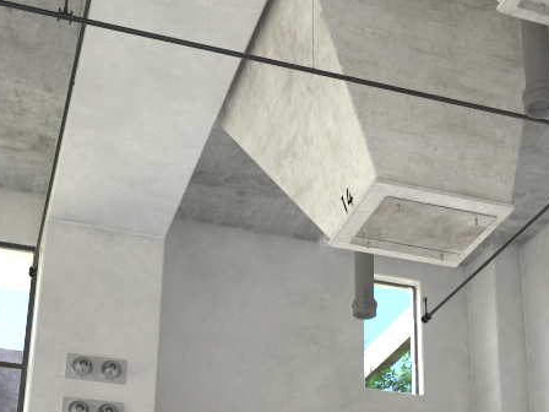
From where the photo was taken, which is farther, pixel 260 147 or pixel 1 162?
pixel 1 162

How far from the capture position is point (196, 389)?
44.5 feet

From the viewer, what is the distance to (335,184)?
9.13 m

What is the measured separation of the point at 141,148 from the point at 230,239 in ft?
10.4

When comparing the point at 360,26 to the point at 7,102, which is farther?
the point at 7,102

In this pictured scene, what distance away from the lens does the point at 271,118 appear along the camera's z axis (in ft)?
33.7

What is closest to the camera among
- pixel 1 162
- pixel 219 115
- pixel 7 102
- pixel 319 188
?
pixel 319 188

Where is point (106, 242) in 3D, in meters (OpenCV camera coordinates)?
(-2.03, 0.46, 13.32)

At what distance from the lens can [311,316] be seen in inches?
573

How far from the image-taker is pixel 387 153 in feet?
28.1

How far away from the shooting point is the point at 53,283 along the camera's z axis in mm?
12859

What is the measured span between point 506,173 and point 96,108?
444 centimetres

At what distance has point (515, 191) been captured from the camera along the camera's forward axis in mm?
13831

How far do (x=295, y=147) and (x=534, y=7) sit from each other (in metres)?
3.38

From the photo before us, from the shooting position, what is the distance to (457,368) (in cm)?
1482

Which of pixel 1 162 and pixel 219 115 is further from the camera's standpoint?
pixel 1 162

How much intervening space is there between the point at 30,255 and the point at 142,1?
20.9 meters

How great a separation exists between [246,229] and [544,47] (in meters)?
8.00

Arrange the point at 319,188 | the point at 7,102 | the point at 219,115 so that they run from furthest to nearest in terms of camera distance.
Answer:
the point at 7,102 > the point at 219,115 > the point at 319,188

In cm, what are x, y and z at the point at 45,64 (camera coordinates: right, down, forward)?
(-237, -143, 1193)

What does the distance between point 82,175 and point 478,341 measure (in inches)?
235

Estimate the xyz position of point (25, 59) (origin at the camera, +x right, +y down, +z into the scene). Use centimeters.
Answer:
(-257, -147, 1188)

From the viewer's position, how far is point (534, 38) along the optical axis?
7358mm
